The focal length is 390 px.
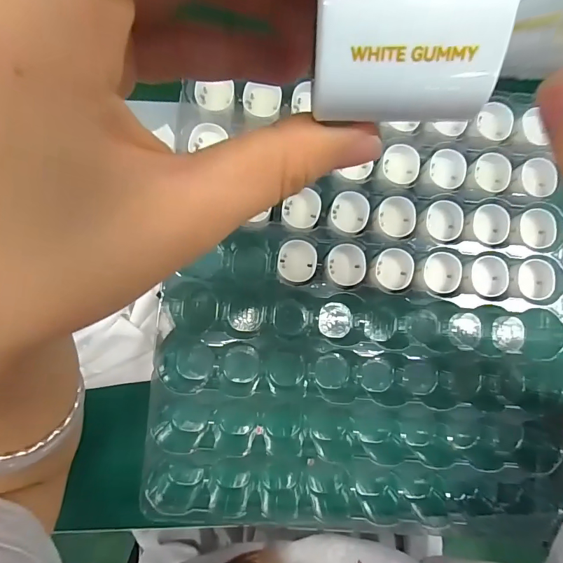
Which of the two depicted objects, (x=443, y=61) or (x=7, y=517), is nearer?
(x=443, y=61)

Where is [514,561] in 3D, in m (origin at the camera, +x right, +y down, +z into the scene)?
(0.169, 0.203, 0.272)

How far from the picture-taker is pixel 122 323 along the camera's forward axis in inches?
11.68

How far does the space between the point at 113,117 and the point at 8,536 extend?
0.224m

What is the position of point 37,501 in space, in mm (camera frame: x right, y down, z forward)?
(-143, 129, 230)

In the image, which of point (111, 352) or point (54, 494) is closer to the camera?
point (54, 494)

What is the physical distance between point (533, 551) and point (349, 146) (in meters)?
0.334

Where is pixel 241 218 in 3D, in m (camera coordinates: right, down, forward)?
(-0.009, -0.015, 0.093)

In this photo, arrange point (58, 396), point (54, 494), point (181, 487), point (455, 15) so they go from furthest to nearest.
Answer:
point (181, 487) → point (54, 494) → point (58, 396) → point (455, 15)

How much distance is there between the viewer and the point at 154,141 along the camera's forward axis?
0.278 ft

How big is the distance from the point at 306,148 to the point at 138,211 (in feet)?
0.132

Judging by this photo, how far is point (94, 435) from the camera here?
0.964 ft

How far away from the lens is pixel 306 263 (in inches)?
11.71

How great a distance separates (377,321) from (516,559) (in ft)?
0.645

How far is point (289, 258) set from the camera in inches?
11.70

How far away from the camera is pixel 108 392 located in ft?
0.985

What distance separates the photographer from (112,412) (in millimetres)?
301

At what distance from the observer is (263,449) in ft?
1.010

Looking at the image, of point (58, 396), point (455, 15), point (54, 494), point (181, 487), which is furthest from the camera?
point (181, 487)

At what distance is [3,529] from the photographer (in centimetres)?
19.4

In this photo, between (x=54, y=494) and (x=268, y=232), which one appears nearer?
(x=54, y=494)

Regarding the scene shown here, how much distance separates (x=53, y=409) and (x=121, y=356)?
11.9cm
